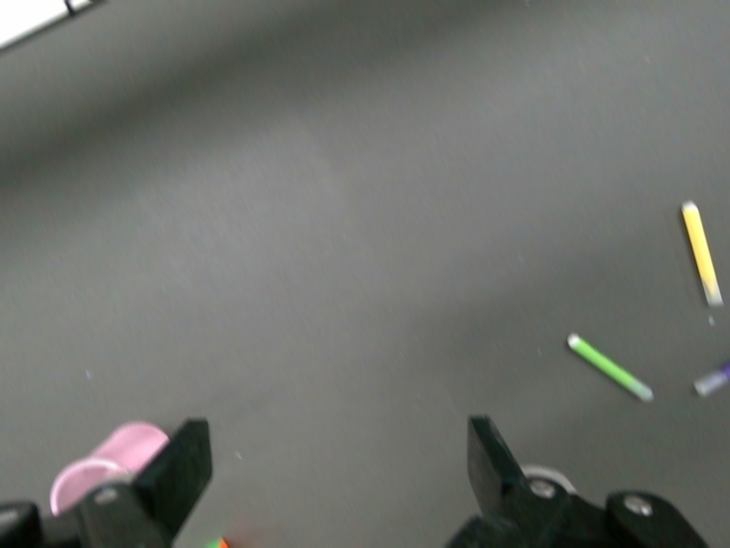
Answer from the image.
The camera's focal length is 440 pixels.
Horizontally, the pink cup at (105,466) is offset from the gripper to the left.
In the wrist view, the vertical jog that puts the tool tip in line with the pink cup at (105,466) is 16.9 centimetres down.
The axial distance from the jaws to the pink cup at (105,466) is 29.9 centimetres.
